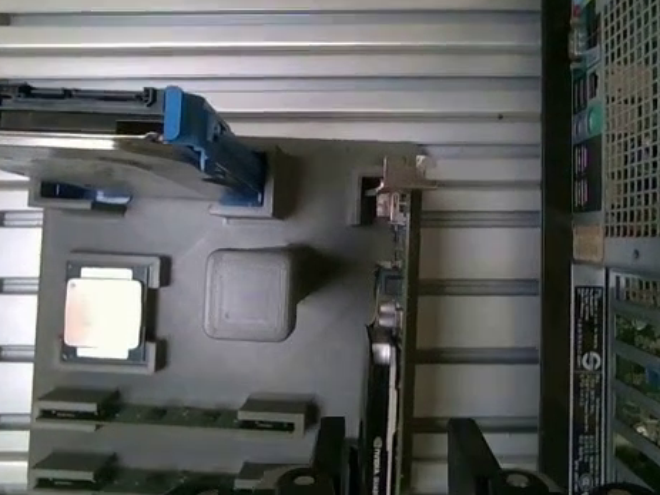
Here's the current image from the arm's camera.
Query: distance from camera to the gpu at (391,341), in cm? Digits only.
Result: 24.7
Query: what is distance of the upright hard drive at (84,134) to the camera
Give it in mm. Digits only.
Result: 175
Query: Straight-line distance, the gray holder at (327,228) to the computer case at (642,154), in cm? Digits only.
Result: 16.6
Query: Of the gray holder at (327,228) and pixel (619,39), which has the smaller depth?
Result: pixel (619,39)
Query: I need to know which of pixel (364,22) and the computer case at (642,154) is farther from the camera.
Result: pixel (364,22)
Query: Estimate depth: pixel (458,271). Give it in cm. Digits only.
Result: 32.4
